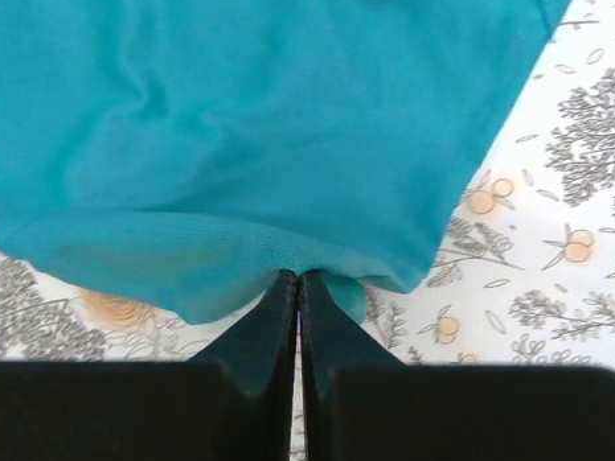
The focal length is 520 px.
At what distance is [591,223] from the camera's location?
0.226 metres

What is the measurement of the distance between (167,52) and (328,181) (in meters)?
0.092

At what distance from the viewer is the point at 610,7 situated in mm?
206

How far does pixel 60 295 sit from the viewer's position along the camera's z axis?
265 mm

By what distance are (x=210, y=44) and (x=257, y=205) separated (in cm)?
7.4

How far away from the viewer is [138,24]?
22.6 cm

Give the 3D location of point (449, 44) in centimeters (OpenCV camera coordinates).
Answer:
(5.9, -7.7, 21.1)

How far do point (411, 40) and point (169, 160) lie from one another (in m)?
0.118

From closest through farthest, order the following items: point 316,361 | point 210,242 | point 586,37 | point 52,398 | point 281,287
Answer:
point 52,398 → point 316,361 → point 281,287 → point 210,242 → point 586,37

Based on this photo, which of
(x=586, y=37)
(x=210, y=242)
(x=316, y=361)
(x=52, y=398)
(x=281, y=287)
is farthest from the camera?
(x=586, y=37)

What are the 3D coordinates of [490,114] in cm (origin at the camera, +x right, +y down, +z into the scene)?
(7.7, -4.9, 21.7)

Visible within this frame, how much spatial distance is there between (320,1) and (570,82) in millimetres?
110

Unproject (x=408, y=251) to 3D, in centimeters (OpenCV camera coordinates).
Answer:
(4.3, 0.9, 22.3)

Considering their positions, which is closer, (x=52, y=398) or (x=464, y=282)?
(x=52, y=398)

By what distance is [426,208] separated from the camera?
0.226 m

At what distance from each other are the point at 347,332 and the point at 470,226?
6.07 inches

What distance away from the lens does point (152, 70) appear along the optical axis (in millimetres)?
230

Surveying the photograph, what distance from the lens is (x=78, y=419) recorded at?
1.27 inches

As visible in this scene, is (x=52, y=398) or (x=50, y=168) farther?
(x=50, y=168)

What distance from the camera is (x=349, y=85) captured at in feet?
0.726

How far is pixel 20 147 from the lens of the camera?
0.243m
